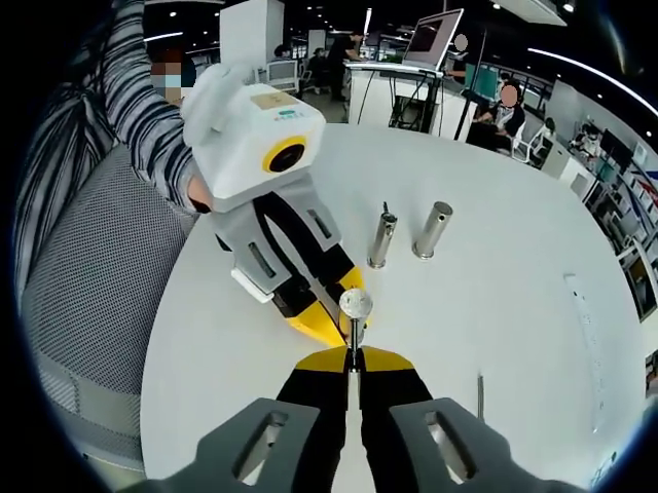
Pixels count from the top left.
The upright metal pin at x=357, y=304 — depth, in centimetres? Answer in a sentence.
Looking through the camera, the upright metal pin at x=357, y=304 is about 12.6 cm away.
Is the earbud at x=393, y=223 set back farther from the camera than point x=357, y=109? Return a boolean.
I don't see the earbud anywhere in the frame.
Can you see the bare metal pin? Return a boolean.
True
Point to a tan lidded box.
There isn't a tan lidded box in this view.
